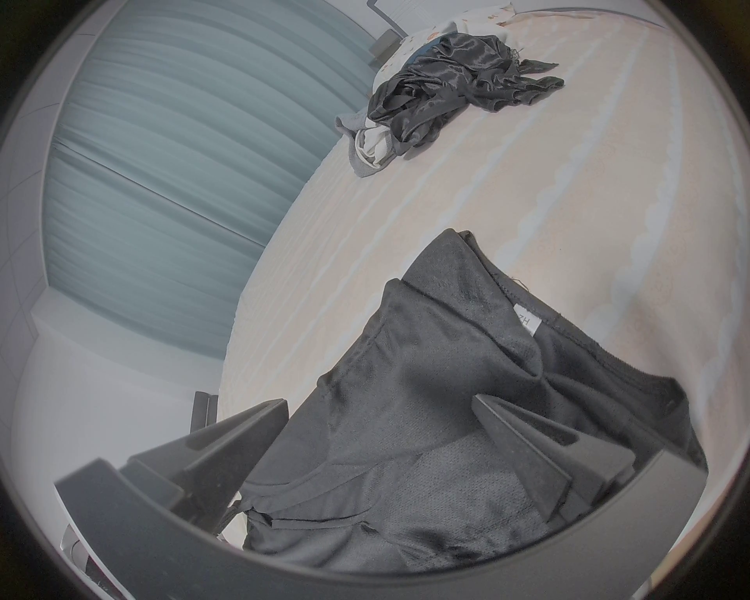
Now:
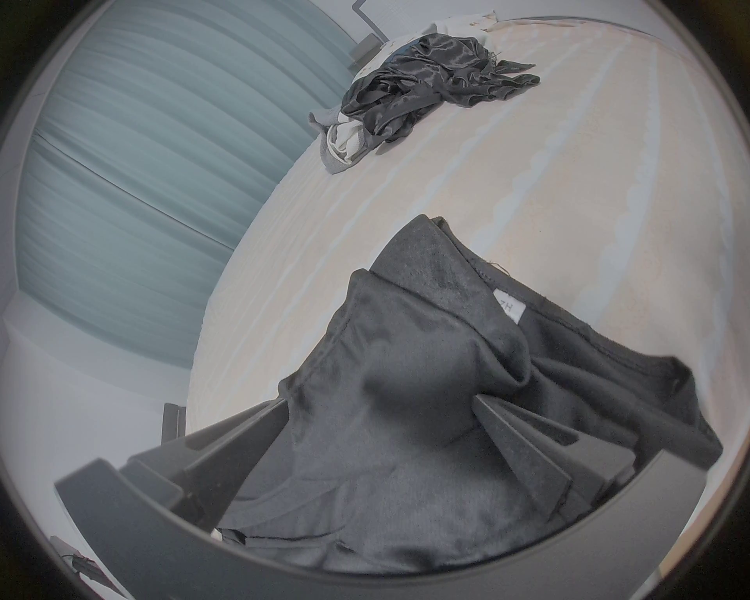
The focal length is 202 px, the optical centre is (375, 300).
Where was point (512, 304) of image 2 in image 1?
[529, 319]
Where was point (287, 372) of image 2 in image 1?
[324, 368]
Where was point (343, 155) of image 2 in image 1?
[372, 159]
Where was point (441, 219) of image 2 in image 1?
[468, 233]
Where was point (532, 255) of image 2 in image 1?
[551, 273]
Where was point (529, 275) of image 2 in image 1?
[547, 291]
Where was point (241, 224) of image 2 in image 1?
[270, 221]
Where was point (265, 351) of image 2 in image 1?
[300, 347]
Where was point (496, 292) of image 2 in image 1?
[516, 307]
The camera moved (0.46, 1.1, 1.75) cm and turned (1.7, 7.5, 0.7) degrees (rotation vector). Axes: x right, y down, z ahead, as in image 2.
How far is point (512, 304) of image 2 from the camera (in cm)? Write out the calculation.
Same point in image 1: (529, 319)
Lens distortion: too large to triangulate
Estimated depth ≈ 9.7 cm
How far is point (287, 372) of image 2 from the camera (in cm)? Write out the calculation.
Same point in image 1: (324, 368)
Lens distortion: small
Without the rotation = (324, 368) rotated by (-1.7, -7.5, -0.7) degrees = (295, 379)
Shift in x = 295 - 287 = 8 px, too small to triangulate
Estimated depth ≈ 21.0 cm
